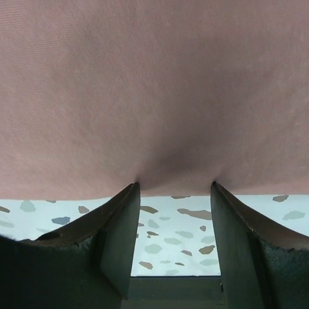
Query: Tell me if the tool tip is pointed at the cloth @ (x=172, y=84) with no more than 3.9 cm of miss. Return a boolean.
Result: false
Query: How far in front of the tool tip does the cloth @ (x=172, y=84) sit along the gripper's axis, ignoring sideways offset? Use centimeters. Number only.
Result: 1.6
